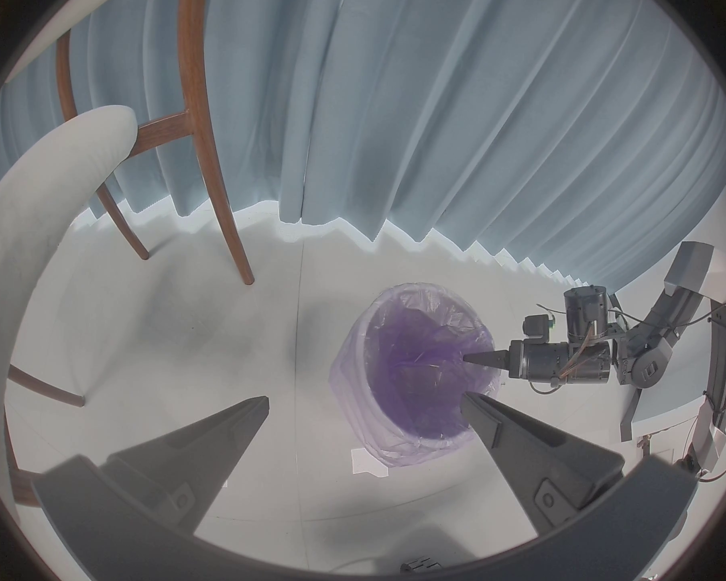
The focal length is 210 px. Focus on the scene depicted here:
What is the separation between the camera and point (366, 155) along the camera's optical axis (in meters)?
0.477

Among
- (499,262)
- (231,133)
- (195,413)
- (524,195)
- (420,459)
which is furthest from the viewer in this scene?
(499,262)

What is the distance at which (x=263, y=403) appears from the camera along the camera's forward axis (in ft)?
0.291

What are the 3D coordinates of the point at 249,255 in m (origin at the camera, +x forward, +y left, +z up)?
(0.526, 0.312, 0.097)

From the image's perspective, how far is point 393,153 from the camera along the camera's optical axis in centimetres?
42.6

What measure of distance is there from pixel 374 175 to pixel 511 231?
0.593 metres

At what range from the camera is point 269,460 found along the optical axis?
312 millimetres

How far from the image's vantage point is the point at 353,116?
37.3 cm

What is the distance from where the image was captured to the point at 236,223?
0.565m

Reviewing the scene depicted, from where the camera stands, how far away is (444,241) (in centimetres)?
80.9

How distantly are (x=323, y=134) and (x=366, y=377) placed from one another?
46.7cm

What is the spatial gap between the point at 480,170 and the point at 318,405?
787 mm

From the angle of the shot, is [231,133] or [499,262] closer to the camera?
[231,133]

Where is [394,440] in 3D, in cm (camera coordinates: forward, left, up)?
(20.5, -3.6, -17.2)

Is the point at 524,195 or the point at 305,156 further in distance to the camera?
the point at 524,195

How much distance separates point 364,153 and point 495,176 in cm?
40.8

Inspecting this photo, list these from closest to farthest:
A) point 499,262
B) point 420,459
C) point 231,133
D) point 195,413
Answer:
1. point 420,459
2. point 195,413
3. point 231,133
4. point 499,262

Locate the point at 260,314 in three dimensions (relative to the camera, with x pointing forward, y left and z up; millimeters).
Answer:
(457, 241, -56)

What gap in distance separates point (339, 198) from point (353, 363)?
504 millimetres

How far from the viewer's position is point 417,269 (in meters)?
0.681

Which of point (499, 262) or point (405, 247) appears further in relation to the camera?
point (499, 262)

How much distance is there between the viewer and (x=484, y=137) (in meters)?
0.387

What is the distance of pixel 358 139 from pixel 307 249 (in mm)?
330
